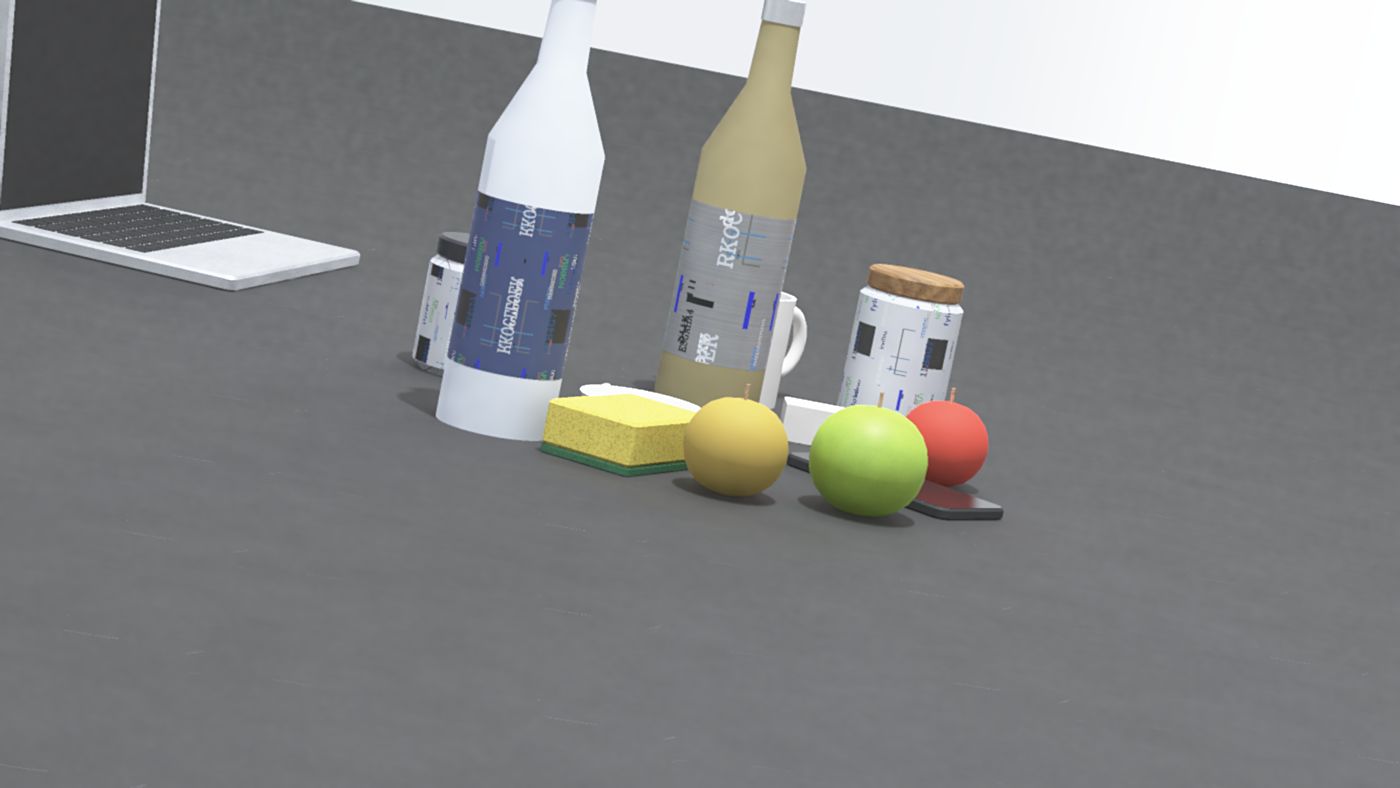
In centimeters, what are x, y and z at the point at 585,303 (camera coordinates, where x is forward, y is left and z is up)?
(285.1, 9.8, 7.8)

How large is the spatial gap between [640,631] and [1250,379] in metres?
1.70

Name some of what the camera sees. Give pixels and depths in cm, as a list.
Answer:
- bottle [739,230]: 233.9 cm
- laptop [101,154]: 273.5 cm

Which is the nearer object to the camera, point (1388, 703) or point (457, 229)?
point (1388, 703)

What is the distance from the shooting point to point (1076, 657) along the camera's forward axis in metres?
1.81

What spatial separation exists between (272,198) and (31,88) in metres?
0.58

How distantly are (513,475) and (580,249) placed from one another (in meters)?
0.19

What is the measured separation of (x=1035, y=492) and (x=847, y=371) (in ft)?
0.56

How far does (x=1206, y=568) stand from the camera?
216.7 centimetres

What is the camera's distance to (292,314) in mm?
2467

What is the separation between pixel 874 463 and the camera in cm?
207.1

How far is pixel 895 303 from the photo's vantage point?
237.4 centimetres

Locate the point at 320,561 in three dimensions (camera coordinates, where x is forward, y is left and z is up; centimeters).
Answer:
(168.1, 19.2, -8.5)

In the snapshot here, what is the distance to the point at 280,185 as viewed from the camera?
3.27m

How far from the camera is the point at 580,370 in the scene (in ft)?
8.12

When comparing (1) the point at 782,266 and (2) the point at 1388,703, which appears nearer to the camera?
(2) the point at 1388,703

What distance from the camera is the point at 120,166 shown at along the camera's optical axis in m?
2.78
